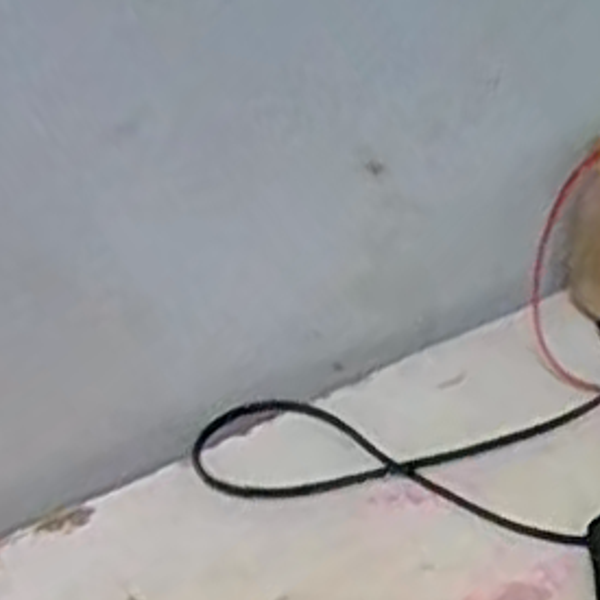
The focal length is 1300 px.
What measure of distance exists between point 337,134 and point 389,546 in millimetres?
162

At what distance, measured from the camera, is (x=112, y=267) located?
1.628ft

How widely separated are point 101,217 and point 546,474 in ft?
0.636

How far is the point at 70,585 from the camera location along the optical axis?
48.0 cm

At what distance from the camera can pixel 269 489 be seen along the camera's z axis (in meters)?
0.506

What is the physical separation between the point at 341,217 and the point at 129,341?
0.099 m

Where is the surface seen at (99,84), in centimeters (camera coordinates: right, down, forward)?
(-6.4, -6.9, 43.7)

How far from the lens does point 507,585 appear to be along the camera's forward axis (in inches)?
17.72

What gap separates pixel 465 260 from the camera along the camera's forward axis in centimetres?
56.6

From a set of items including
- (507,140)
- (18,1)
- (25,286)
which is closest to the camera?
(18,1)

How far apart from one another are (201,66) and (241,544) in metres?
0.174

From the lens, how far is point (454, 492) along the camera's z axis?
0.493 metres

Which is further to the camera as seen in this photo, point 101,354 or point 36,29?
point 101,354

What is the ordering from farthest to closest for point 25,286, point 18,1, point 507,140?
point 507,140
point 25,286
point 18,1

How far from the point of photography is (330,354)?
560 millimetres

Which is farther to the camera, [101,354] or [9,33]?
[101,354]

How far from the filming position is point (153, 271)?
508 millimetres

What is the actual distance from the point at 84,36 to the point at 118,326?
13.0 centimetres

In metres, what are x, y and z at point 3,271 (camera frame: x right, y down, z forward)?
(-0.103, -0.009, 0.473)

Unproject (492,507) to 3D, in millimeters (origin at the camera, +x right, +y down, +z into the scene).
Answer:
(73, 79, 487)

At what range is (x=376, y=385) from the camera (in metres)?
0.547

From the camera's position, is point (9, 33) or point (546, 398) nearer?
point (9, 33)

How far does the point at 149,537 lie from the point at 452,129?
0.671 feet
